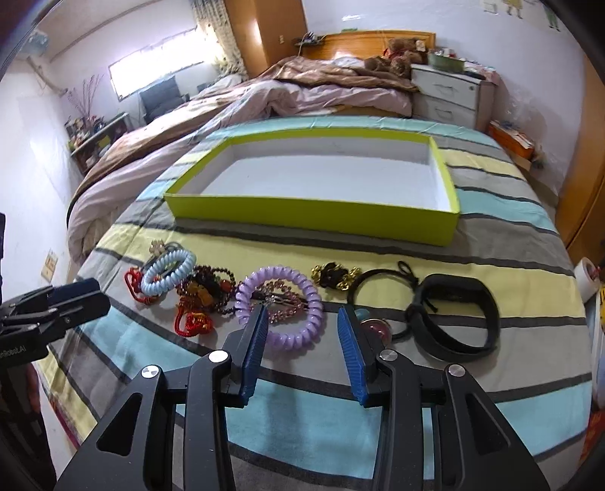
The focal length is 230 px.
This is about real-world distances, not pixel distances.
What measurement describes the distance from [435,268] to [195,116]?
3.344ft

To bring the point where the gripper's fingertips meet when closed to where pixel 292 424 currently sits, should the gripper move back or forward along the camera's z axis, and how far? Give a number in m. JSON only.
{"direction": "back", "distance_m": 0.031}

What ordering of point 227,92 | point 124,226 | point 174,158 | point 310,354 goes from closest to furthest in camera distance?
point 310,354 → point 124,226 → point 174,158 → point 227,92

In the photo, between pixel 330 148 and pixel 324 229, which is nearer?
pixel 324 229

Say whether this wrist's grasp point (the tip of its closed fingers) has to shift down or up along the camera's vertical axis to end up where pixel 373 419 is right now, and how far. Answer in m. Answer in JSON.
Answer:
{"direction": "down", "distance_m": 0.049}

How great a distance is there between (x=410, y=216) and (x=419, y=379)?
0.373ft

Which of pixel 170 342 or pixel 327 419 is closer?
pixel 327 419

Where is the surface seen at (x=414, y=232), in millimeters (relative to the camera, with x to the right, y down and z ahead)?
(83, -15, 156)

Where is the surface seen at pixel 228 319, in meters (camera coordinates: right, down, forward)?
(-0.049, 0.045, 0.149)

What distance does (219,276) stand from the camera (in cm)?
16.3

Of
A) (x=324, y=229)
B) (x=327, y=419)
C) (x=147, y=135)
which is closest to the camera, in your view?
(x=327, y=419)

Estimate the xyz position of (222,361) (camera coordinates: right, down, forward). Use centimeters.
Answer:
(-2.7, 3.8, 7.2)

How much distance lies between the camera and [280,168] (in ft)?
0.879

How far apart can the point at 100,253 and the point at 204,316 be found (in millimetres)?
225

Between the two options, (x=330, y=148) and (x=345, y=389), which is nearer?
(x=345, y=389)

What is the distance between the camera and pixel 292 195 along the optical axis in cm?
22.6

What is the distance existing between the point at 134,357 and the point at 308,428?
0.138m

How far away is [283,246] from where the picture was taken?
186mm

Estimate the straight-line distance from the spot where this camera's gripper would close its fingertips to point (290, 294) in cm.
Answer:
2.0

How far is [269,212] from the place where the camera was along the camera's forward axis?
7.34 inches

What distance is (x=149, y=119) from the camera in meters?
1.802

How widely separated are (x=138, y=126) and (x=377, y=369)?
2969 mm

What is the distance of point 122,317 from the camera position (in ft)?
0.522

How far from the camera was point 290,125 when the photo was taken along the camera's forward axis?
0.376 meters

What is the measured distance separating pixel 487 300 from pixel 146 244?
1.044ft

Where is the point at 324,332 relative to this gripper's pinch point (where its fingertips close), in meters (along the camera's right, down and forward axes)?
(0.013, 0.011, 0.004)

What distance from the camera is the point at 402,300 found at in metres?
0.138
